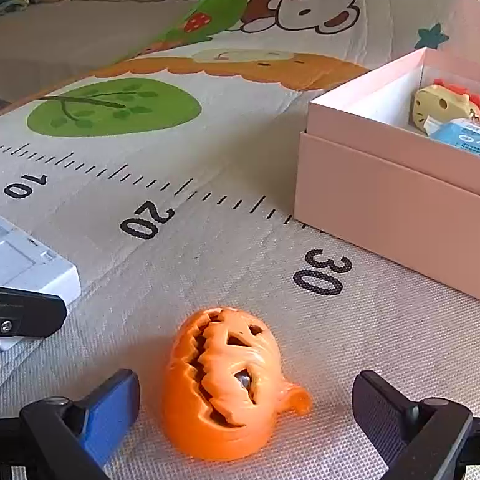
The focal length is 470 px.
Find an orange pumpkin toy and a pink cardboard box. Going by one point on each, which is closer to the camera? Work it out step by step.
Orange pumpkin toy: pixel (225, 393), depth ≈ 14.0 cm
Pink cardboard box: pixel (409, 199), depth ≈ 20.1 cm
Depths: 14.0 < 20.1
Closer to the camera: orange pumpkin toy
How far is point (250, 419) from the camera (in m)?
0.14
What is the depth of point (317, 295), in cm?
20.9
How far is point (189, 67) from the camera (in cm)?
46.4
